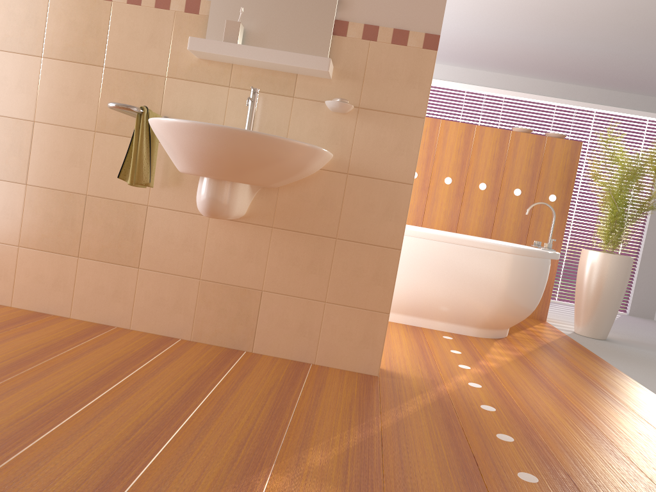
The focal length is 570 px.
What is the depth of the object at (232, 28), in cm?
222.1
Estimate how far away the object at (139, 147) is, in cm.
218.5
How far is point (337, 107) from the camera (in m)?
2.23
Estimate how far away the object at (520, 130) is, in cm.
465.3
